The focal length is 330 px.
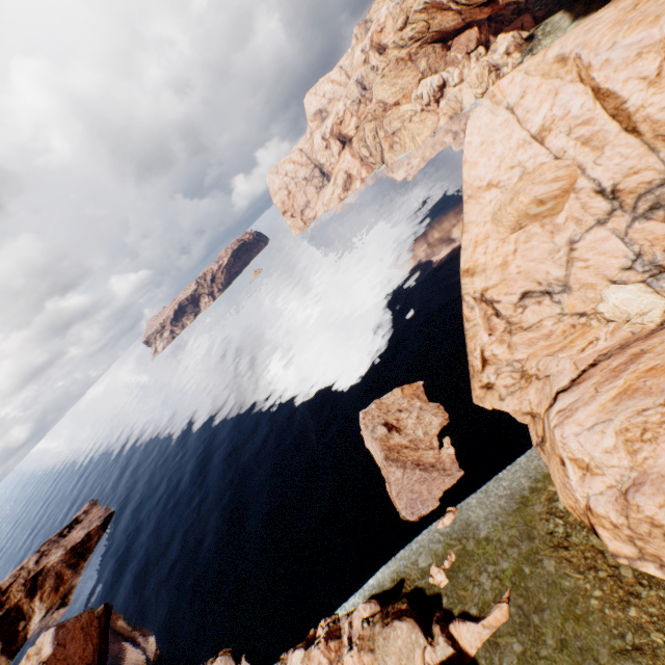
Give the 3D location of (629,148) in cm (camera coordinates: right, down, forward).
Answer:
(1651, -1026, 1850)

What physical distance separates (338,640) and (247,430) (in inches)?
1538

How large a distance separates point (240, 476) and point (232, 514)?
18.9 ft

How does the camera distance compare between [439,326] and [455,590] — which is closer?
[455,590]

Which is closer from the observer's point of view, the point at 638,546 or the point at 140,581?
the point at 638,546

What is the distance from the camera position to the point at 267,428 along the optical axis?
53031 mm

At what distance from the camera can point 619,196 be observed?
2022 centimetres

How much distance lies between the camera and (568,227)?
23516 mm

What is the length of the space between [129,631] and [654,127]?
68482 millimetres

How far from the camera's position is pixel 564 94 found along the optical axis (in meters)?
20.6

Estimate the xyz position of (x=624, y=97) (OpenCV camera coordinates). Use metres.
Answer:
(15.19, -12.22, 17.27)

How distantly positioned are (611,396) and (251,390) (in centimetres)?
5949

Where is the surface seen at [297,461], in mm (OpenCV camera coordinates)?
(-4433, 16474, 42344)

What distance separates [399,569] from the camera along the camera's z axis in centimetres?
2492

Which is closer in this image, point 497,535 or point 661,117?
point 661,117

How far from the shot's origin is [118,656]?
39938mm

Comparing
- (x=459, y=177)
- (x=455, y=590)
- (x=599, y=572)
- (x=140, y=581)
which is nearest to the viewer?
(x=599, y=572)

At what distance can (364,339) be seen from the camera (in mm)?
51812

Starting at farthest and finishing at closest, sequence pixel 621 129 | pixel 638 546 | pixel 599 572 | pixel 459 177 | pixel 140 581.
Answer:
pixel 459 177 → pixel 140 581 → pixel 621 129 → pixel 599 572 → pixel 638 546

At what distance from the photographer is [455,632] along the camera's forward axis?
60.8ft

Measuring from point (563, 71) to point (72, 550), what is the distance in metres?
98.7

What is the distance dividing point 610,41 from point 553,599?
2850cm

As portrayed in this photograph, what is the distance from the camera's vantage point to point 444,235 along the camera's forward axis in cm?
5747
